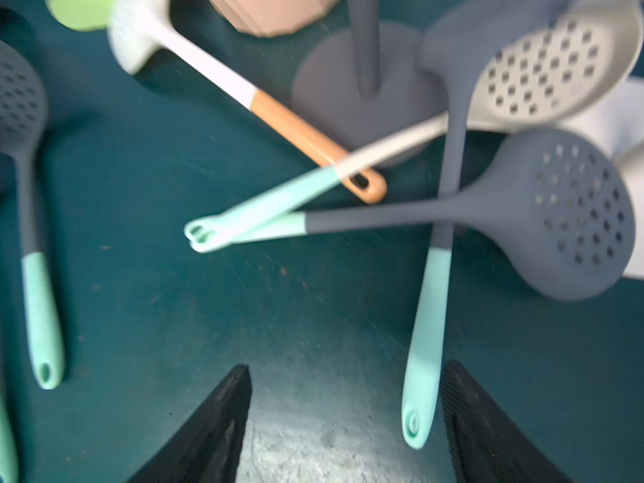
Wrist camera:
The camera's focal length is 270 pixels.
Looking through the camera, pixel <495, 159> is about 0.157 m away.
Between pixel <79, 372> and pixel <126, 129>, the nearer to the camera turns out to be pixel <79, 372>.
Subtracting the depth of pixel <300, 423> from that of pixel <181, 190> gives 0.056 m.
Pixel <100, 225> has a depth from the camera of 0.254 m.
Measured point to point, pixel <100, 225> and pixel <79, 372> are 0.113 m apart.
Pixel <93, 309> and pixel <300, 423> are 0.192 m apart.
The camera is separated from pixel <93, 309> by 0.239 m.
